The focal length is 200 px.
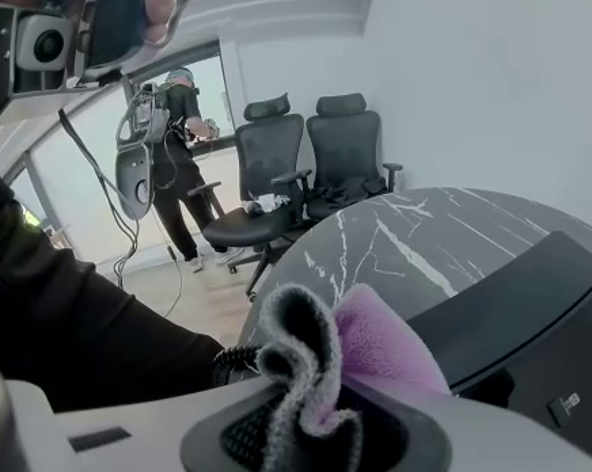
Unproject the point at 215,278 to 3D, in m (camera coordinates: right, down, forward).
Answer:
(-0.648, 0.325, 1.570)

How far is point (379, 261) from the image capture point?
0.798 ft

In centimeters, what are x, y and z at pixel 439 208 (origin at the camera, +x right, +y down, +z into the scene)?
(28.2, -6.5, 35.6)

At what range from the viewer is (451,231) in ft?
0.908

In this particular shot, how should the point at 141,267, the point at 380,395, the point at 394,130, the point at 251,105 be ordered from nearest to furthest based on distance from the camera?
the point at 380,395 → the point at 394,130 → the point at 251,105 → the point at 141,267

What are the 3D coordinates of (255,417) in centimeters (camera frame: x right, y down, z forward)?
(-1.7, 6.5, 5.7)

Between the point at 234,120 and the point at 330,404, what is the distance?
5.938ft

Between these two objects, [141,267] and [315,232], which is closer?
[315,232]

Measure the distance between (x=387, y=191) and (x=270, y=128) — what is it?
2.855 feet

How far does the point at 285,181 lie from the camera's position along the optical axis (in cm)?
97.6

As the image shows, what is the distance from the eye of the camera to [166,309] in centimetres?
136.8

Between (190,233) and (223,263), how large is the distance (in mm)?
571

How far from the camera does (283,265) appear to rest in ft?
0.887

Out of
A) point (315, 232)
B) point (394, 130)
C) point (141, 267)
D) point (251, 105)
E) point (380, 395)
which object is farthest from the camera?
point (141, 267)

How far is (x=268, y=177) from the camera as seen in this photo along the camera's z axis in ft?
4.551

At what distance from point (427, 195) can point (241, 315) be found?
45.18 inches

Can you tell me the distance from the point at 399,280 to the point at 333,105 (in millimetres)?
1546

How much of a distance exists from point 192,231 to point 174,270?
415 millimetres

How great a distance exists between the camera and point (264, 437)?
0.057m

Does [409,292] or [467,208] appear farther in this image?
[467,208]

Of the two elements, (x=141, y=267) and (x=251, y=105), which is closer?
(x=251, y=105)

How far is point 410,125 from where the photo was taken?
1053 mm

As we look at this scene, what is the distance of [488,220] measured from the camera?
0.287 meters
